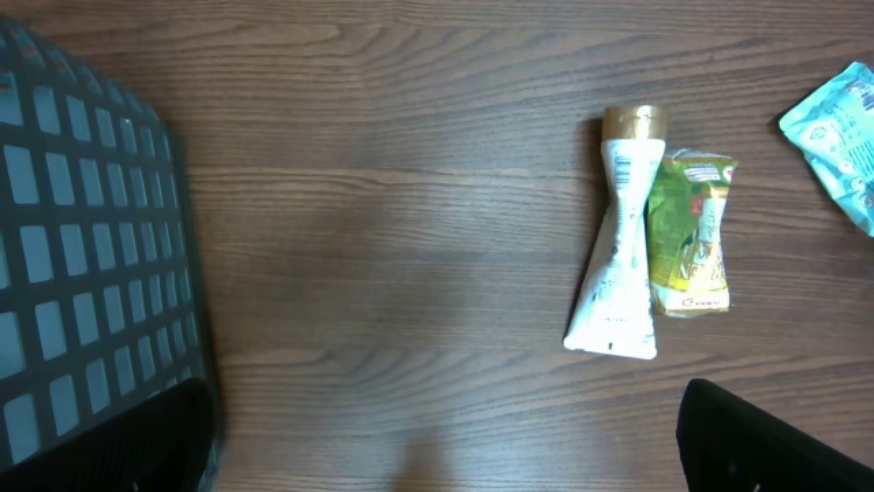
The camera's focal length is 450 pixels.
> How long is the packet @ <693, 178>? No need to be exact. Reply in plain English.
Judging from the image, the packet @ <693, 178> is about 0.13 meters long.
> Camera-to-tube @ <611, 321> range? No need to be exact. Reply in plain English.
The tube @ <611, 321> lies at roughly 0.38 meters from the camera.
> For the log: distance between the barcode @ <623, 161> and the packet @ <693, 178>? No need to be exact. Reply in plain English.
The distance separating the barcode @ <623, 161> and the packet @ <693, 178> is roughly 0.05 meters.
